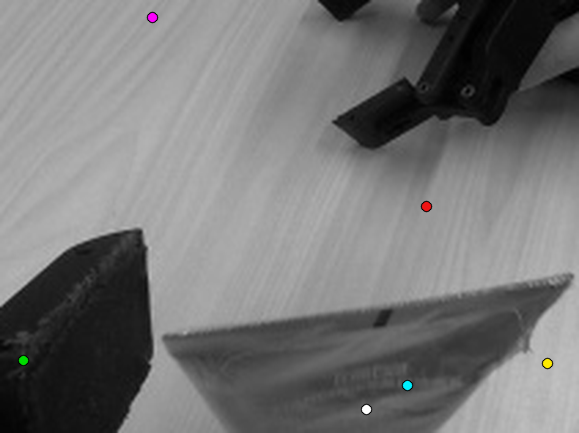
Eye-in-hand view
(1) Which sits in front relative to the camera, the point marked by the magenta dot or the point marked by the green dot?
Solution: The point marked by the green dot.
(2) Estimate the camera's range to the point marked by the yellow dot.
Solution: 233 mm.
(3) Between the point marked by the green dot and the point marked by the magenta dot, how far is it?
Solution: 304 mm.
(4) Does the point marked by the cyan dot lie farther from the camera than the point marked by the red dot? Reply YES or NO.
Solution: NO.
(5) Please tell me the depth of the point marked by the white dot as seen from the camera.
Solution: 109 mm.
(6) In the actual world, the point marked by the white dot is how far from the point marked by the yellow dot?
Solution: 156 mm.
